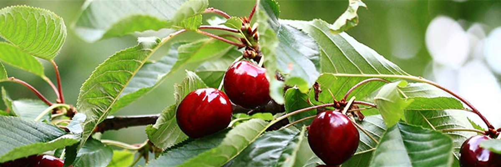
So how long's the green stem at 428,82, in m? The true length of the green stem at 428,82, not its pixel size, is 0.073 meters.
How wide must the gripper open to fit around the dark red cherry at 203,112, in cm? Edge to edge, the dark red cherry at 203,112 spans 2.3 centimeters.
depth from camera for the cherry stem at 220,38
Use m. Along the camera's viewing axis, the cherry stem at 220,38 is 0.329 meters out.
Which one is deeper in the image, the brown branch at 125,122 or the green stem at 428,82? Of the green stem at 428,82 and the brown branch at 125,122, the camera is farther from the brown branch.
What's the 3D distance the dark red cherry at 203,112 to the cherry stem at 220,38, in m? The vector from the dark red cherry at 203,112 to the cherry stem at 220,38 has a length of 0.053 meters.
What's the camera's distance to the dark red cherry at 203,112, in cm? The distance between the lens and the dark red cherry at 203,112 is 28.8 centimeters.
